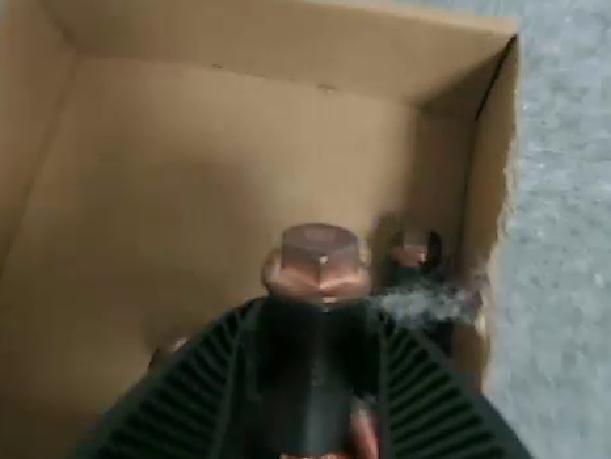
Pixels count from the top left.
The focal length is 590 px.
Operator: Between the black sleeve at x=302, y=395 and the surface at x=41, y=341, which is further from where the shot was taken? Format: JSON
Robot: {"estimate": "surface at x=41, y=341"}
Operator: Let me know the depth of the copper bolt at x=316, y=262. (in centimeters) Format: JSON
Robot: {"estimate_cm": 10.8}
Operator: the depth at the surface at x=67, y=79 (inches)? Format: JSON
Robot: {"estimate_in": 8.4}
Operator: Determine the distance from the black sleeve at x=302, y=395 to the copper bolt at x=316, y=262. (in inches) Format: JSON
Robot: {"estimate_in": 1.0}
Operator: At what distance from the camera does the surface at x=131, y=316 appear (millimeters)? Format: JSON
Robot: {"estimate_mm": 198}
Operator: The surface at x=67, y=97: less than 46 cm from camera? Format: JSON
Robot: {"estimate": true}
